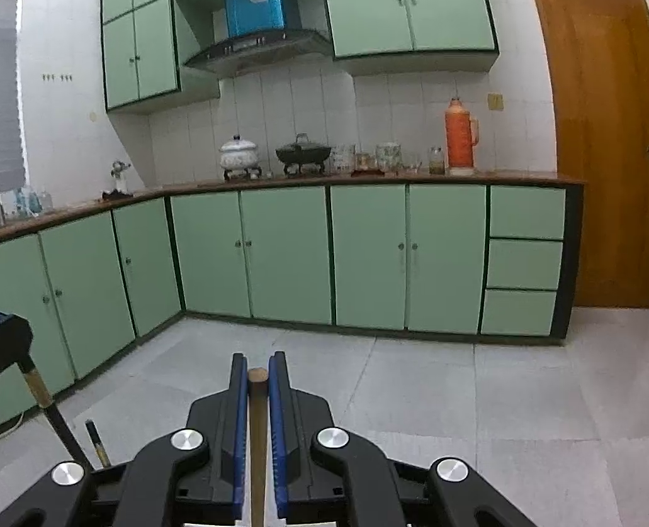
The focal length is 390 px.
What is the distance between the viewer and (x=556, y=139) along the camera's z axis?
1.846 metres

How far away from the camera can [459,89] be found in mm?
1932

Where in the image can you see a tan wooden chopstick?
(255,478)

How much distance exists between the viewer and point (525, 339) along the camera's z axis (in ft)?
5.527

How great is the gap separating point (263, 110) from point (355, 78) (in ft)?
2.020

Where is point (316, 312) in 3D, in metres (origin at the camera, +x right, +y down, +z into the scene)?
(-0.040, 0.248, 1.968)

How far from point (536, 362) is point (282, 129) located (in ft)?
6.270

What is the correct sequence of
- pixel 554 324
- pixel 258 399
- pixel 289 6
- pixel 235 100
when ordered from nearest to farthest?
pixel 258 399 → pixel 554 324 → pixel 289 6 → pixel 235 100

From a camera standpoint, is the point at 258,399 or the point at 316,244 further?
the point at 316,244

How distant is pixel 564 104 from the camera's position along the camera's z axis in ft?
5.786

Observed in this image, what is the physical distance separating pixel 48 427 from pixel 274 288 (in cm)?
129.3

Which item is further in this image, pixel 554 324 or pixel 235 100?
pixel 235 100

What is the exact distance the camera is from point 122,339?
1.703 meters

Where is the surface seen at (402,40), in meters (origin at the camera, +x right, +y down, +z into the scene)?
(0.397, -1.009, 1.542)

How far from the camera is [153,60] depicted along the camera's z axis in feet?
6.230

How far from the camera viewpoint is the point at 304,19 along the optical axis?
203.7 cm

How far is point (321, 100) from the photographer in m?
2.169

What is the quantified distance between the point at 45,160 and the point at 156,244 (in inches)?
33.02
